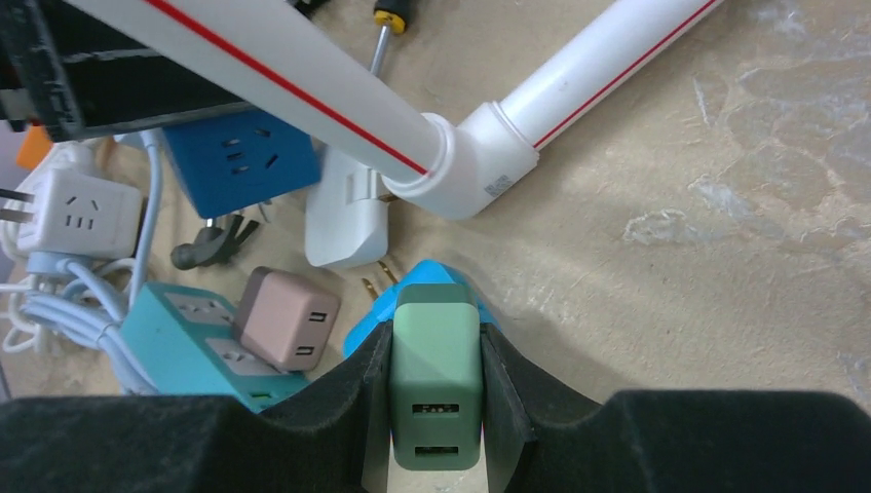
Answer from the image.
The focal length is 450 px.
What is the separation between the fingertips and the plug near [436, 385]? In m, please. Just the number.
0.039
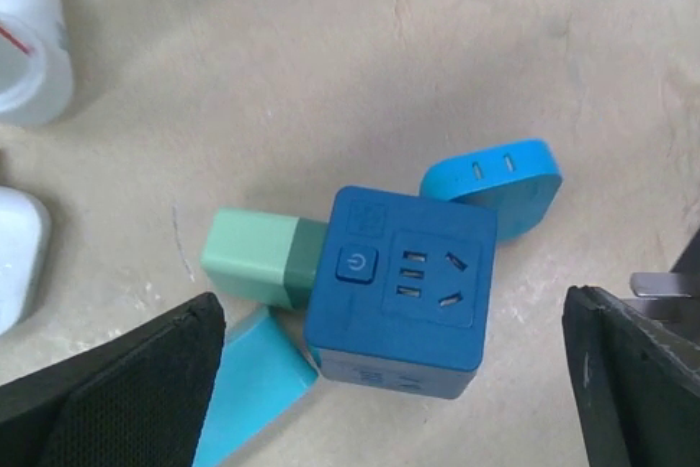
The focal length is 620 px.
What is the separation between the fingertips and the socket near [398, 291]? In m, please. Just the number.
0.058
